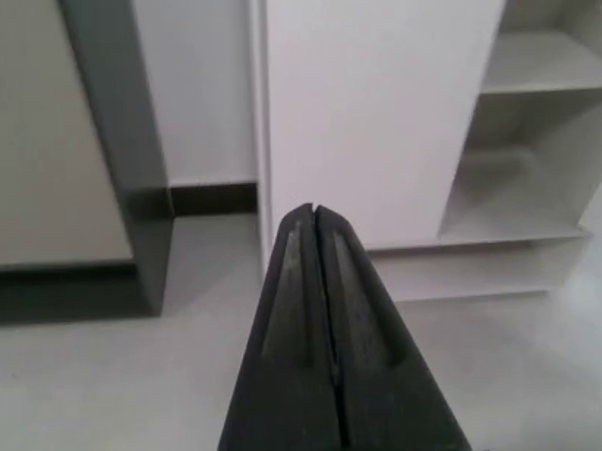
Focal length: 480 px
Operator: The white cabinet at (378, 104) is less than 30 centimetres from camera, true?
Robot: No
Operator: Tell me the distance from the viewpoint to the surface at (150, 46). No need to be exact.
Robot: Roughly 71 centimetres
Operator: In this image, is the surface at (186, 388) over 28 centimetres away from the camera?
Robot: Yes
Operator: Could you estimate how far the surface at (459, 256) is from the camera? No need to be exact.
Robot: Roughly 80 centimetres
